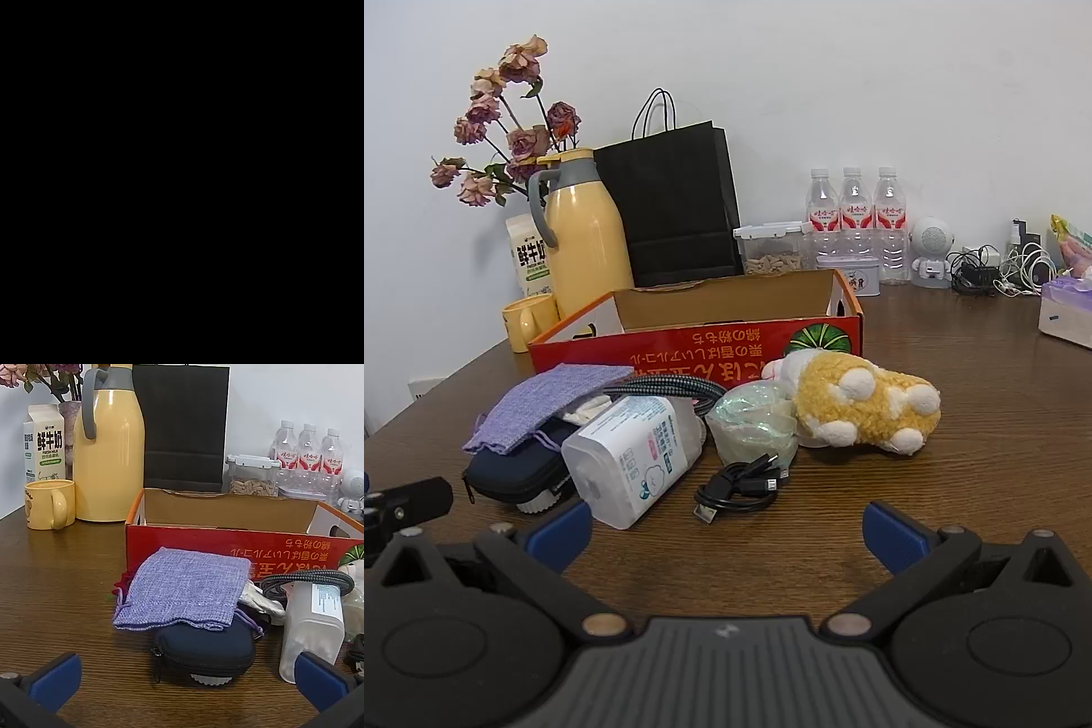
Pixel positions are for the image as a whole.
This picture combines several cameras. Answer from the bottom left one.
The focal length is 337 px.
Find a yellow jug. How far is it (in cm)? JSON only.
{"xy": [108, 443], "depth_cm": 55.6}
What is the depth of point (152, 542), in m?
0.368
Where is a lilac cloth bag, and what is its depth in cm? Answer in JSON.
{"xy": [182, 593], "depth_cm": 26.6}
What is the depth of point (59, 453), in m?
0.650
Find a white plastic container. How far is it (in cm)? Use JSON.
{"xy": [314, 627], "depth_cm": 22.4}
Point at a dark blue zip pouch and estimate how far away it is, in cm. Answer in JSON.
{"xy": [204, 650], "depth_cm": 21.9}
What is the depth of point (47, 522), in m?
0.550
